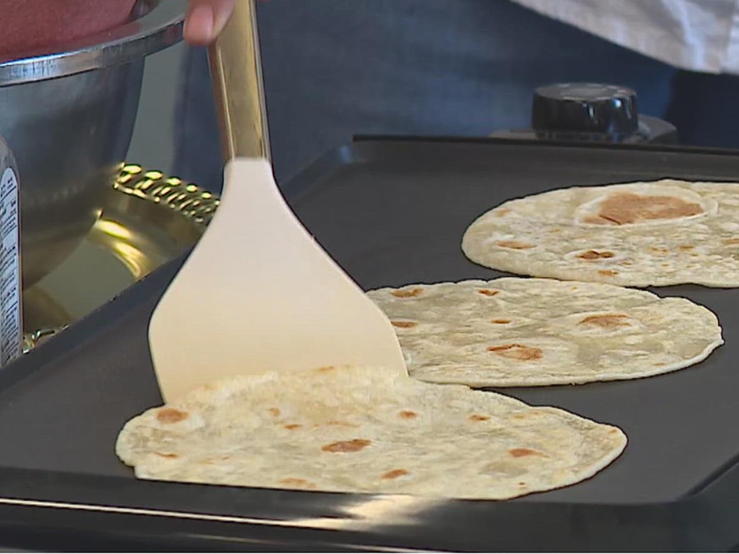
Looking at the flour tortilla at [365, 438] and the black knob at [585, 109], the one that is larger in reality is the flour tortilla.
